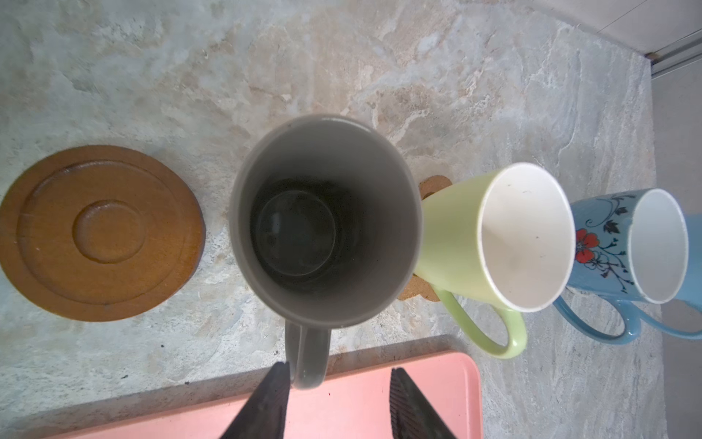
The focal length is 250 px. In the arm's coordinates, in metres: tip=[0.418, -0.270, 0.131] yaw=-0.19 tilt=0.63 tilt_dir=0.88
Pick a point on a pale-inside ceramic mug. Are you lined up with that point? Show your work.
Pale-inside ceramic mug: at (630, 266)
Where the gripper would land if it went straight down: (326, 360)
Gap right in the image ≈ 0.240 m
Gap up in the image ≈ 0.034 m
Image right, in the arm's axes = (cos(yaw), sin(yaw)) = (cos(-0.19), sin(-0.19)) = (0.982, -0.189)
Image up, in the arm's axes = (-sin(yaw), cos(yaw)) = (0.189, 0.982)
Move = gap right * image right + gap up * image up = 0.240 * (0.982, -0.189) + 0.034 * (0.189, 0.982) = (0.242, -0.012) m
Goal = tip + move = (0.418, -0.270) + (0.242, -0.012) = (0.660, -0.282) m
Distance to move = sqrt(0.242^2 + (-0.012)^2) = 0.242 m
Lined up (within 0.02 m)? 0.242 >= 0.02, so no
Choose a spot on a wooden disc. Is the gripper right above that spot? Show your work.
Wooden disc: at (103, 226)
Where the gripper would land if it went straight down: (326, 360)
Gap right in the image ≈ -0.126 m
Gap up in the image ≈ 0.063 m
Image right, in the arm's axes = (cos(yaw), sin(yaw)) = (cos(-0.19), sin(-0.19)) = (0.982, -0.189)
Image up, in the arm's axes = (-sin(yaw), cos(yaw)) = (0.189, 0.982)
Move = gap right * image right + gap up * image up = -0.126 * (0.982, -0.189) + 0.063 * (0.189, 0.982) = (-0.112, 0.086) m
Goal = tip + move = (0.418, -0.270) + (-0.112, 0.086) = (0.306, -0.184) m
Distance to move = sqrt((-0.112)^2 + 0.086^2) = 0.141 m
Lined up (within 0.02 m)? 0.141 >= 0.02, so no
